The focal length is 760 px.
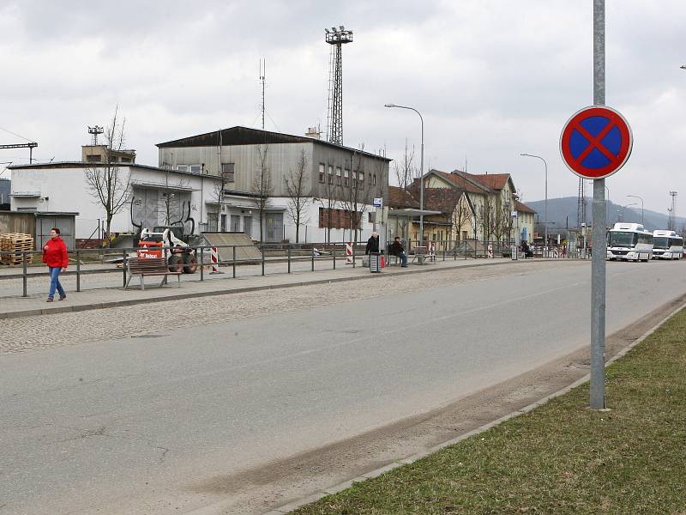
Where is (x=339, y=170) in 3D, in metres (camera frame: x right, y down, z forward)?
(-0.27, -7.75, 67.81)

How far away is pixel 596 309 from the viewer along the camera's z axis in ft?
23.2

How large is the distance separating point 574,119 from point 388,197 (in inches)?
2774

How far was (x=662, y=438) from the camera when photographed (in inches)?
239

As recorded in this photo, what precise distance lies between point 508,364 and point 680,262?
176 feet

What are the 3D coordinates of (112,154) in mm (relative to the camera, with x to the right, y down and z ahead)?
(-16305, -7318, 53938)

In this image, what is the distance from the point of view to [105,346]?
39.7ft

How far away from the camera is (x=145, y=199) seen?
160 feet

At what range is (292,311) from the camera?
17.5 meters

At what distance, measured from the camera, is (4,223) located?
121 feet

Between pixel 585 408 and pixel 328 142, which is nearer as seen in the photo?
pixel 585 408

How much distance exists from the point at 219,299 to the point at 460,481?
16133mm

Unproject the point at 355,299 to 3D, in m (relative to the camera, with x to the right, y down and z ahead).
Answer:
(0.34, 1.13, 20.62)

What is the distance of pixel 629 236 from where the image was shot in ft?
193

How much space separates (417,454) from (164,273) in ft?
57.2

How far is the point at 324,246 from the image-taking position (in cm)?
3712

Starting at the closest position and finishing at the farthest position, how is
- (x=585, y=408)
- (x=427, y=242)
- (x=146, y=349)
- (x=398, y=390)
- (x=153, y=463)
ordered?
(x=153, y=463) → (x=585, y=408) → (x=398, y=390) → (x=146, y=349) → (x=427, y=242)

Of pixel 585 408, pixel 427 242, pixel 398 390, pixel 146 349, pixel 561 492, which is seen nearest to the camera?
pixel 561 492

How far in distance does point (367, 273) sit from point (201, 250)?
27.0 ft

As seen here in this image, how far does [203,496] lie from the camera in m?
5.14

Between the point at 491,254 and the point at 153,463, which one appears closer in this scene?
the point at 153,463

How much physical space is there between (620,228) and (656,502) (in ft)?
197

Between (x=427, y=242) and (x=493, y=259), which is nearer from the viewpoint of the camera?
(x=427, y=242)
